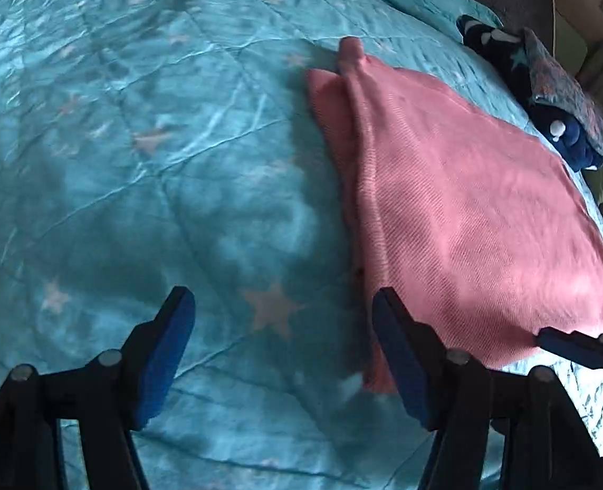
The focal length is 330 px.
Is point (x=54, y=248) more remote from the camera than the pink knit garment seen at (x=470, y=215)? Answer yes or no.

no

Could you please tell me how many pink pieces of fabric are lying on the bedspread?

There is one pink piece of fabric on the bedspread.

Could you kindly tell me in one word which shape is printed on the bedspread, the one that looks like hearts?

Stars

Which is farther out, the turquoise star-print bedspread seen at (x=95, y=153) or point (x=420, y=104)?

point (x=420, y=104)

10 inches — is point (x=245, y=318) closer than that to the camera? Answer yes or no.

yes

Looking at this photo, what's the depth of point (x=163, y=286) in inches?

about 5 inches

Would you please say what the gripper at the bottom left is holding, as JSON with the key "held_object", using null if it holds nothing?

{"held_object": null}

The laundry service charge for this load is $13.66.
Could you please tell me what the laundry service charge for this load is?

The laundry service charge for this load is $13.66.

